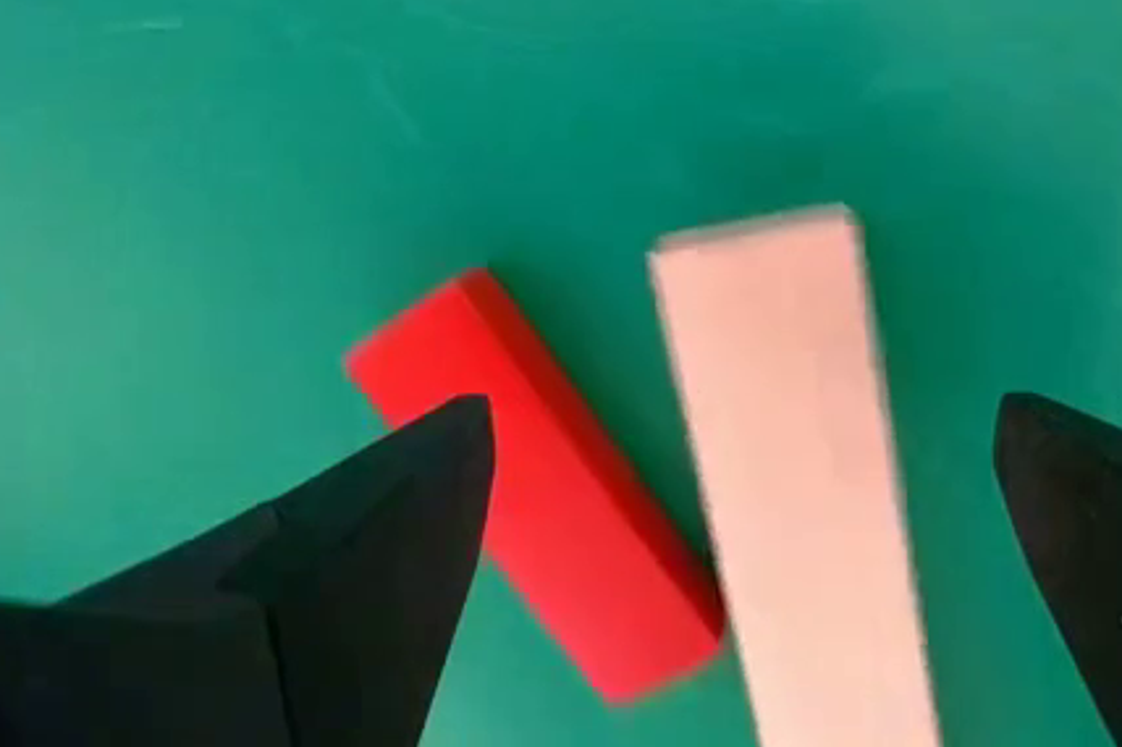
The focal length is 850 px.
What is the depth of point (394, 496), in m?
0.076
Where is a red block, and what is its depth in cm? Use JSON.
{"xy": [612, 580], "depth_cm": 14.0}
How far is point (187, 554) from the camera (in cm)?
6.4
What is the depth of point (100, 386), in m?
0.157
